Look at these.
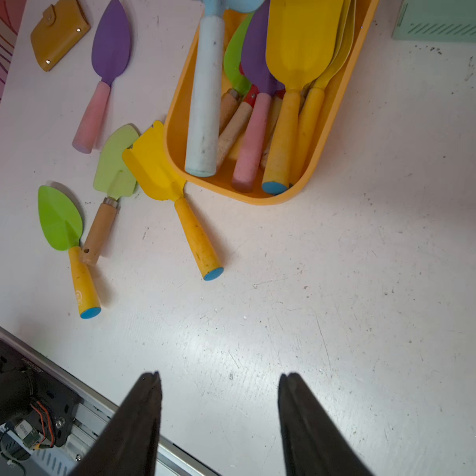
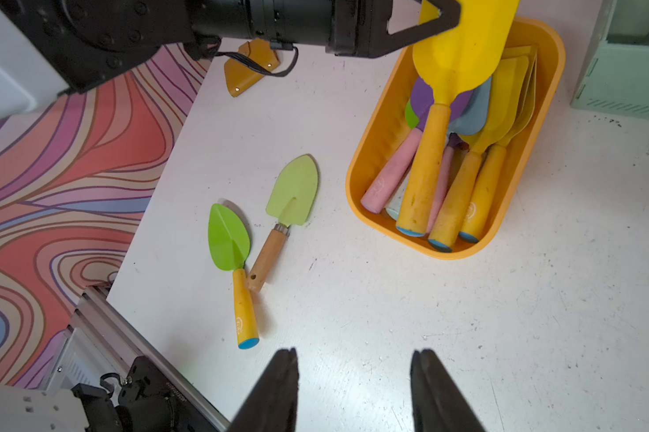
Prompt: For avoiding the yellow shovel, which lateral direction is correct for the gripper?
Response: Left.

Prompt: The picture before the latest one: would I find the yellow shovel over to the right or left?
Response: Left.

